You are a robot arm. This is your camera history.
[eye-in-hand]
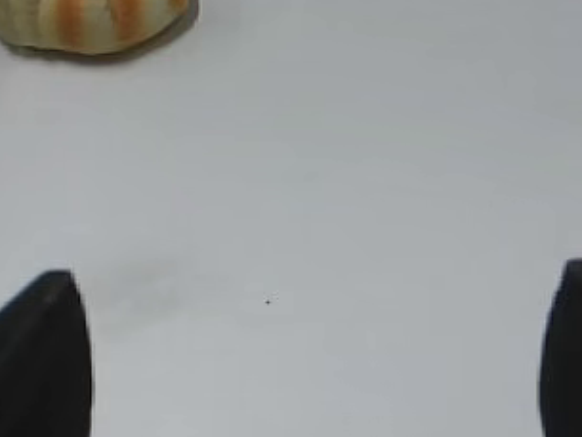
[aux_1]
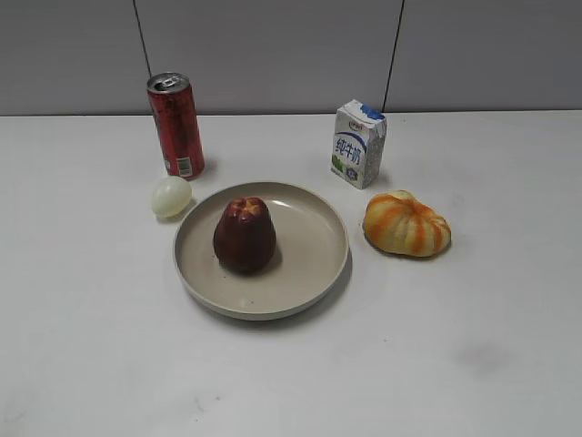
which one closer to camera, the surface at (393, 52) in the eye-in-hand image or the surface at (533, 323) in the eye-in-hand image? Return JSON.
{"result": "surface at (533, 323) in the eye-in-hand image"}
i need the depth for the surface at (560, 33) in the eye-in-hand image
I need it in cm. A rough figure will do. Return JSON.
{"result_cm": 45}
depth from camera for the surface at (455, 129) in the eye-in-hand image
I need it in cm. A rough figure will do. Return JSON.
{"result_cm": 42}
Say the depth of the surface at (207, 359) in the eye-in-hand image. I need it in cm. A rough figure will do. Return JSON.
{"result_cm": 37}
